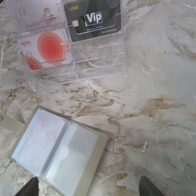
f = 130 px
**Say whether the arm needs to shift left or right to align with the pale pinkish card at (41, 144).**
The pale pinkish card at (41, 144)? left.

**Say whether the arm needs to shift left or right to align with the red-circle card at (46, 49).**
The red-circle card at (46, 49)? left.

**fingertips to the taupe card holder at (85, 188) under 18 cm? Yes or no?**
yes

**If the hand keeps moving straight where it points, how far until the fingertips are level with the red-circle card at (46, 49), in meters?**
Around 0.201 m forward.

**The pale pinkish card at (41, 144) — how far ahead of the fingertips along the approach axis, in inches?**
4.4 in ahead.

